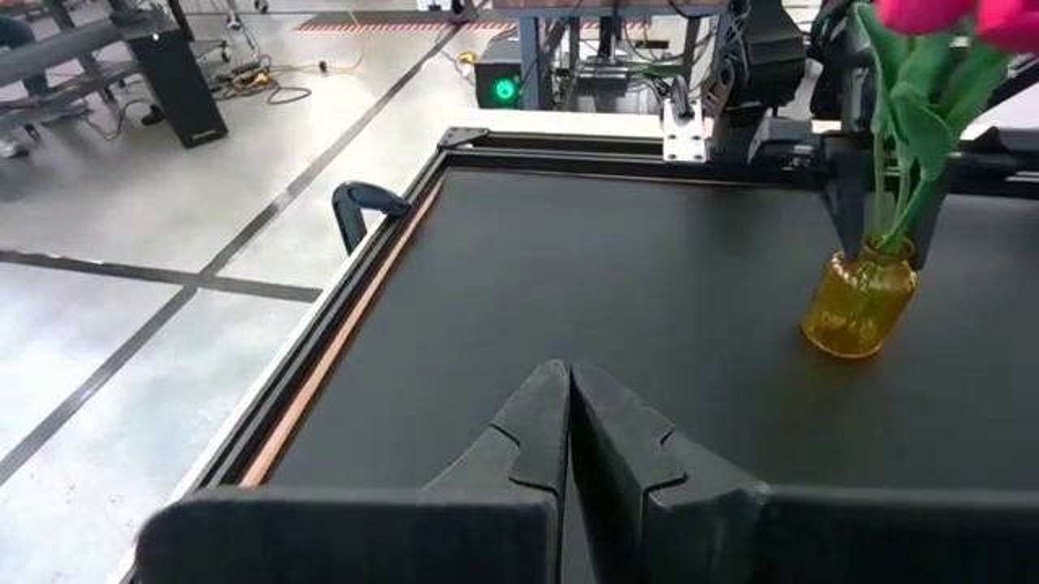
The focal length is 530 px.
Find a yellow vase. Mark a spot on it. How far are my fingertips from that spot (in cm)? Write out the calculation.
Where the fingertips would meet: at (571, 389), depth ~ 11.0 cm
Yellow vase: at (867, 286), depth ~ 38.0 cm
Ahead = object depth - fingertip depth = 38.0 - 11.0 = 27.0 cm
Right of the fingertips ~ 24.1 cm
Down from the fingertips ~ -2.7 cm
Total distance = sqrt(ahead**2 + right**2 + down**2) = sqrt(27.0**2 + 24.1**2 + (-2.7)**2) = 36.3 cm
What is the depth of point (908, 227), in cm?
35.6
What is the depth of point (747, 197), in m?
0.60
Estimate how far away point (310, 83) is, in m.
3.62
